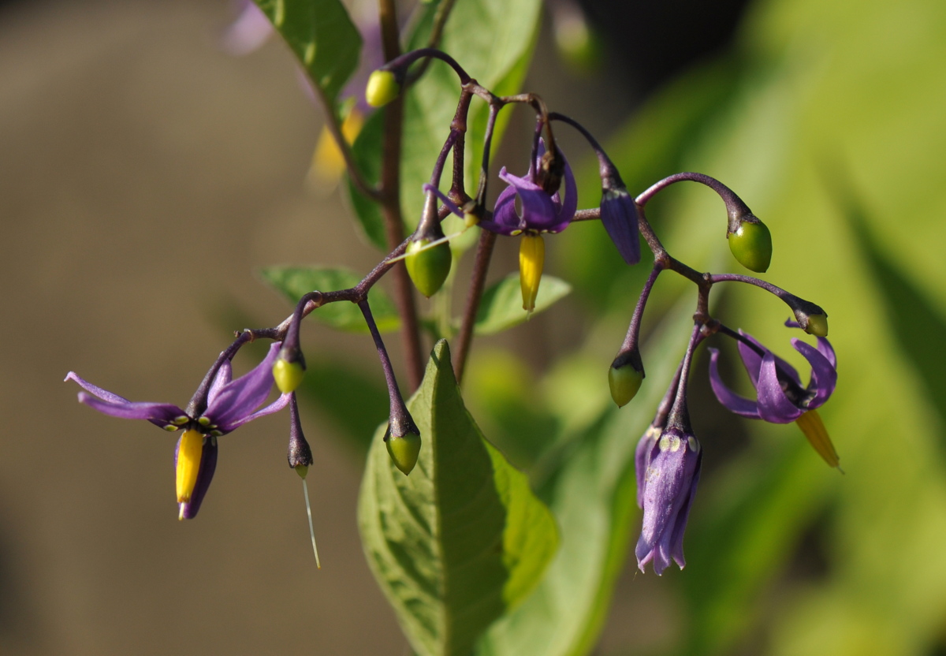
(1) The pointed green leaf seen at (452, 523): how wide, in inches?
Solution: Around 0.6 in across.
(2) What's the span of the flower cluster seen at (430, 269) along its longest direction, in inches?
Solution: close to 2.2 in
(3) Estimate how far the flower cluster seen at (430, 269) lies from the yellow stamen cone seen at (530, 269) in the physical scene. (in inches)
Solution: Around 0.4 in, point to point.
